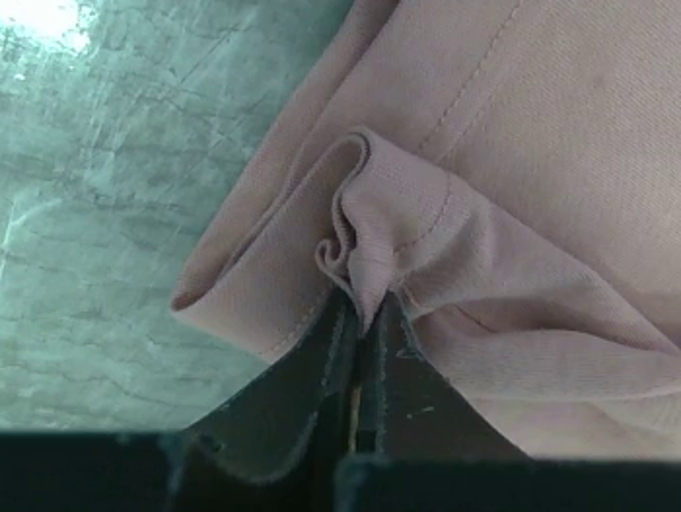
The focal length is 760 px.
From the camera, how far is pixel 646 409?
0.191m

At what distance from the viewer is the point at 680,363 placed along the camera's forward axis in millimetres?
183

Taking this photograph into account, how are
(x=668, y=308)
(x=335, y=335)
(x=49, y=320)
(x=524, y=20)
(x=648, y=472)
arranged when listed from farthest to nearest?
1. (x=668, y=308)
2. (x=49, y=320)
3. (x=524, y=20)
4. (x=335, y=335)
5. (x=648, y=472)

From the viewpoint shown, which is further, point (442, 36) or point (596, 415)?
point (596, 415)

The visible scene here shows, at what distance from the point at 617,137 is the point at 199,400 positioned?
0.351 ft

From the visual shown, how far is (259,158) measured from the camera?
0.470 ft

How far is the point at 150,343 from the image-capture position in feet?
0.540

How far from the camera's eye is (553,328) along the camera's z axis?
6.80 inches

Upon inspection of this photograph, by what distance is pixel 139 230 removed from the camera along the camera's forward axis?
150 mm

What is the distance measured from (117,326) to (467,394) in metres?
0.078

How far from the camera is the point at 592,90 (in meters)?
0.145

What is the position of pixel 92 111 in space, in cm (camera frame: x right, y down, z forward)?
(-4.3, -2.5, 13.6)

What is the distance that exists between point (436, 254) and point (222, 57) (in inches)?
2.22

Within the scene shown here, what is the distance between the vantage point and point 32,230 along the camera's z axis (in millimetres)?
147

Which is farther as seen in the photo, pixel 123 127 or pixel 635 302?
pixel 635 302

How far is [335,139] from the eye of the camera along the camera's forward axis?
143mm

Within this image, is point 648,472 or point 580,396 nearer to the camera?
point 648,472

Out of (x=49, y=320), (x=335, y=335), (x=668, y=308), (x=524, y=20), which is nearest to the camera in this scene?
(x=335, y=335)

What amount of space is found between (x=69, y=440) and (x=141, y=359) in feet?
0.442

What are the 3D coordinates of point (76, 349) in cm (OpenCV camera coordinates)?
(-5.4, 1.9, 16.3)

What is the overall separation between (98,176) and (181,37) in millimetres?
31

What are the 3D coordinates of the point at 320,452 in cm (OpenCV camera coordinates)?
(-0.2, 1.9, 7.6)

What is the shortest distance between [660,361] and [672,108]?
0.065m
